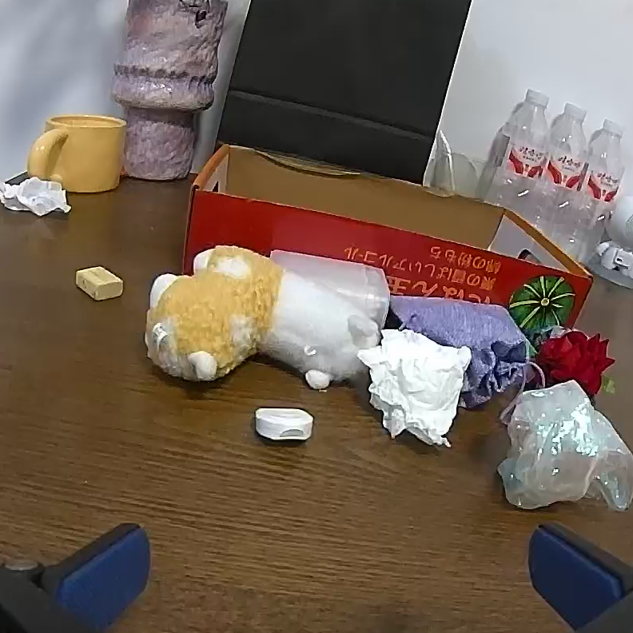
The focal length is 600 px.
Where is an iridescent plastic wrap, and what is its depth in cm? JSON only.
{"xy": [567, 453], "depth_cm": 26.9}
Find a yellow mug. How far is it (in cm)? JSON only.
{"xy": [79, 150], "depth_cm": 56.0}
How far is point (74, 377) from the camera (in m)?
0.299
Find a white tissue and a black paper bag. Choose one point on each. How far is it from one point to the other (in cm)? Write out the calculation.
White tissue: at (416, 377), depth ~ 31.8 cm
Black paper bag: at (350, 45), depth ~ 61.8 cm
Offset across the image ~ 39.0 cm
Depth offset = 61.8 - 31.8 = 30.0 cm
Total distance = sqrt(offset across the image**2 + depth offset**2) = sqrt(39.0**2 + 30.0**2) = 49.2 cm
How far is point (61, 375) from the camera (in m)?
0.300
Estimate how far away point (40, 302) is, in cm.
36.1
